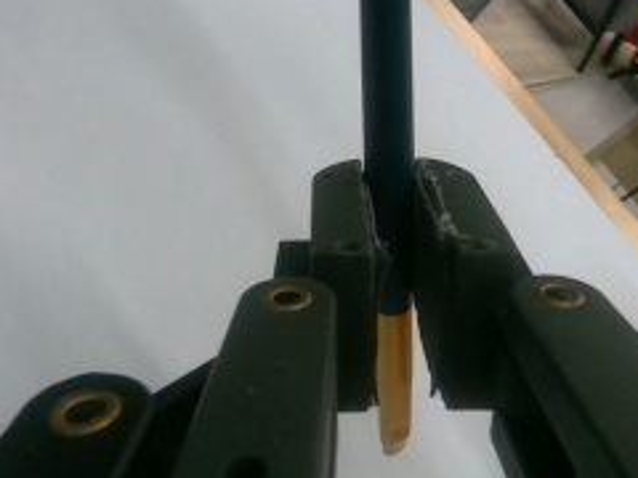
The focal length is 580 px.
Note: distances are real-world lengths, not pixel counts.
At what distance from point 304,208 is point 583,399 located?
6.07 inches

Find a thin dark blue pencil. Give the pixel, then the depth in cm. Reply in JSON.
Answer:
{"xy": [386, 70], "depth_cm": 10.4}

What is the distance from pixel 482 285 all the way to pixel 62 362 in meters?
0.099

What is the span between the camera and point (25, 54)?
0.584ft

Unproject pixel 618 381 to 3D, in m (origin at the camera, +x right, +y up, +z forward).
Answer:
(0.032, -0.015, 0.059)

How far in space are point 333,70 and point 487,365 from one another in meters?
0.208

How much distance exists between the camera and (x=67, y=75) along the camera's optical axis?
18.2 centimetres

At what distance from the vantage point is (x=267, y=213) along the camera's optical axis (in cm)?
19.5

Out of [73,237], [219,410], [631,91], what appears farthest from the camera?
[631,91]

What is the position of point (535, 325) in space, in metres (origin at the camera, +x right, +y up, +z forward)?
(0.027, -0.011, 0.070)

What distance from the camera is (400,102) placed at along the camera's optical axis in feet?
0.344

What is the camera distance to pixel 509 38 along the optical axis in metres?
2.620

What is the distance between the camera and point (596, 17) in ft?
9.373

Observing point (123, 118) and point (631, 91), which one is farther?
point (631, 91)

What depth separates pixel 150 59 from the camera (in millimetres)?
206

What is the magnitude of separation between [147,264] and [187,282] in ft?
0.039

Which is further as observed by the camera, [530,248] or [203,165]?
[530,248]

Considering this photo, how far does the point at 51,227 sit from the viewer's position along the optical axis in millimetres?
151
